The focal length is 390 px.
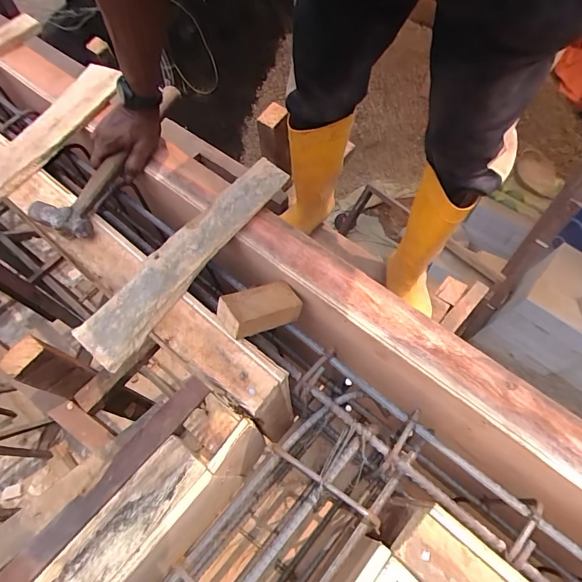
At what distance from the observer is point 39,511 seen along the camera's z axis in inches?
28.10

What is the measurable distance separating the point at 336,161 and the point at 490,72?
14.09 inches

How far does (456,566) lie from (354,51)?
66.5 centimetres

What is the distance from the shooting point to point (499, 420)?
43.1cm

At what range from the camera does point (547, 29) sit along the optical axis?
435 millimetres

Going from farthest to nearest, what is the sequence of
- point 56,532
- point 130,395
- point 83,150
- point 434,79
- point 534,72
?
point 130,395 > point 83,150 > point 434,79 > point 534,72 > point 56,532

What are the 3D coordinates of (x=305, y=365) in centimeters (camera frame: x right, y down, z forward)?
(2.6, 13.2, 69.1)

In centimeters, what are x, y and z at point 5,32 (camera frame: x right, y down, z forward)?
(-54.9, -49.6, 74.7)

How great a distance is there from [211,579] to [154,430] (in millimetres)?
428

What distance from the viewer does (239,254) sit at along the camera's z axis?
0.579m

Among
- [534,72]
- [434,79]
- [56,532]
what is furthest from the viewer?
[434,79]

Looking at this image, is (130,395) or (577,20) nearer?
(577,20)

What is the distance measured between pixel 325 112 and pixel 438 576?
0.662m

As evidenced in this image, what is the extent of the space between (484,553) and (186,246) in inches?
18.91

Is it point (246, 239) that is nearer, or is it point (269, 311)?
point (269, 311)

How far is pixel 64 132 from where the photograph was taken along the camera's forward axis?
620mm

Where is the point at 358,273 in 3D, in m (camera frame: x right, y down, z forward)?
(0.090, -0.023, 0.521)

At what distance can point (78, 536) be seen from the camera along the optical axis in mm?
389

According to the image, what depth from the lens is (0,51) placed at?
2.391 feet

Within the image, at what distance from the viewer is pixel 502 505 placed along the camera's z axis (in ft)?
1.857

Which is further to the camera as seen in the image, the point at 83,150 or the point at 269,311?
the point at 83,150

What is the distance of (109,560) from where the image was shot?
1.253 feet

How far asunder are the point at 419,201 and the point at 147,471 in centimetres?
61.4
